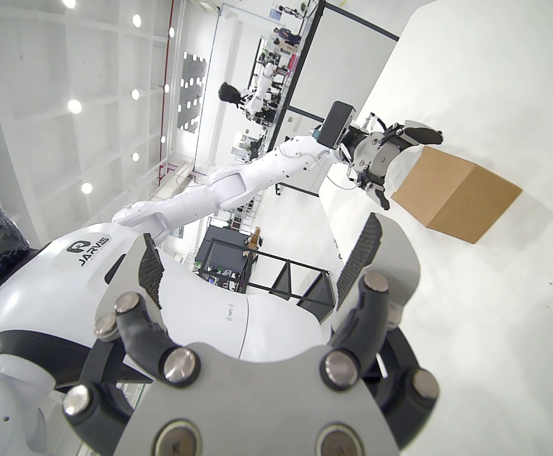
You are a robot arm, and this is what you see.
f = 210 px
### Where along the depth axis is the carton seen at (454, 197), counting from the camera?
About 23.3 cm.

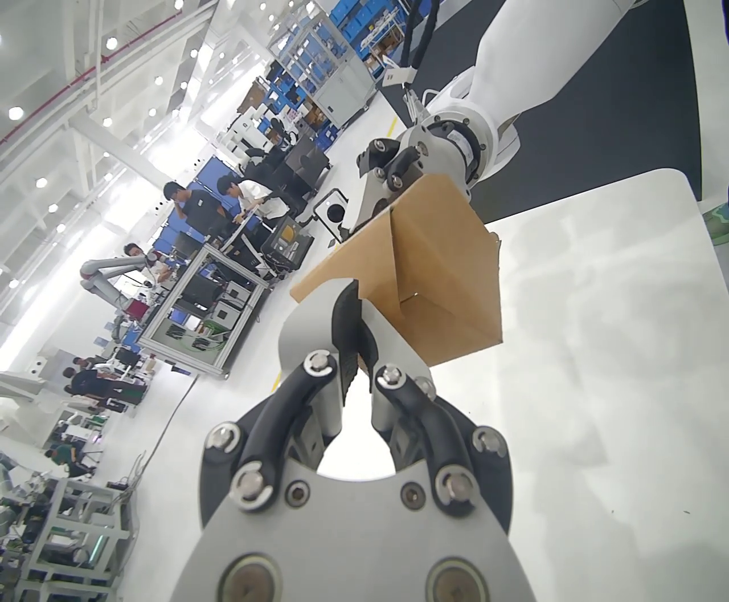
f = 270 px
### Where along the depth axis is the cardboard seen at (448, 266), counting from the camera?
About 11.9 cm.

